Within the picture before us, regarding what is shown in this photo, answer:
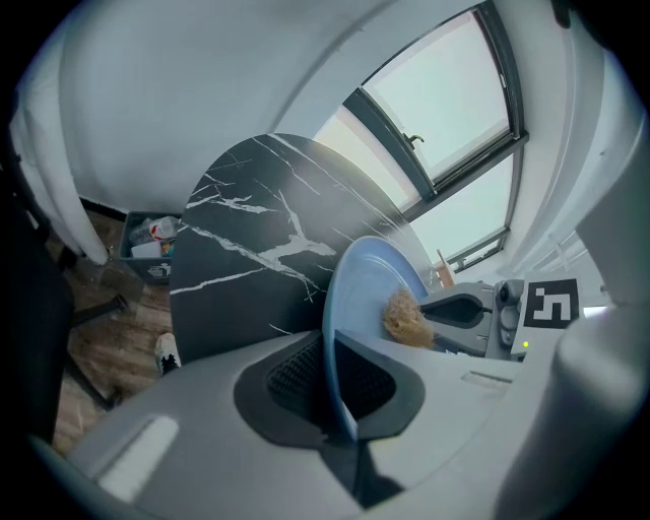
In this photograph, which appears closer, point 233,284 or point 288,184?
point 233,284

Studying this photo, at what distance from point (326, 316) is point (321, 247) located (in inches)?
3.11

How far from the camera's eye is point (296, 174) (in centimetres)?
20.3

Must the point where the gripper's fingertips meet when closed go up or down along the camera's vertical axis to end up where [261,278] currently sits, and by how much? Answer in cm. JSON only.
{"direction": "up", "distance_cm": 3.8}

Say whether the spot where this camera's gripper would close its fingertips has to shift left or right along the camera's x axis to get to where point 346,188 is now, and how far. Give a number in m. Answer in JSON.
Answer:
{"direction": "right", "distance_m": 0.039}

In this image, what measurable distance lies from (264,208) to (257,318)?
9.9 cm

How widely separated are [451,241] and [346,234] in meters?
2.103

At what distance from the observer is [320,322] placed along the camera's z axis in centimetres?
12.3

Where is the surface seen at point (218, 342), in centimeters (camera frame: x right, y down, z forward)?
(-5.9, 4.8, 6.9)

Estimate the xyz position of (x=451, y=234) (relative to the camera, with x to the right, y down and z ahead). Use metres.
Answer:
(1.457, -0.273, 1.462)

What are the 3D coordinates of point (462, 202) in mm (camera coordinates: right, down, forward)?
(1203, -483, 1029)

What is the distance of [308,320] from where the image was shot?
0.374ft

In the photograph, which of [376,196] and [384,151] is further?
[384,151]

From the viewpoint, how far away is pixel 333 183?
0.276 metres

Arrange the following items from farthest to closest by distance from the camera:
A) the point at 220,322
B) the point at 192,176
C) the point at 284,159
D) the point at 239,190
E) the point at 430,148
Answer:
the point at 430,148, the point at 192,176, the point at 284,159, the point at 239,190, the point at 220,322

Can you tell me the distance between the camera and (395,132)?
56.7 centimetres

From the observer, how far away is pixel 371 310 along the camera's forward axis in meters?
0.154

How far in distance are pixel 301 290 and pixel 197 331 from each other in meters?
0.078

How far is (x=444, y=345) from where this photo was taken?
5.15 inches

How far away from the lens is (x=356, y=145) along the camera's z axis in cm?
66.9

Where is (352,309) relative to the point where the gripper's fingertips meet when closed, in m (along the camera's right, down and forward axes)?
(0.019, -0.004, 0.031)

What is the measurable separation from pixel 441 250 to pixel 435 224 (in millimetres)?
747

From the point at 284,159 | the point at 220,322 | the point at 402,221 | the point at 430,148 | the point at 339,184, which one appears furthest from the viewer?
the point at 430,148

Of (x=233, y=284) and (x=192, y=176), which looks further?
(x=192, y=176)

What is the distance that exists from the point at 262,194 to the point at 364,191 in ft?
1.058

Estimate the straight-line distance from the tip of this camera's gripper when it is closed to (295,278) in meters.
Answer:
0.051

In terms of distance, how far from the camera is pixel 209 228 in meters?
0.094
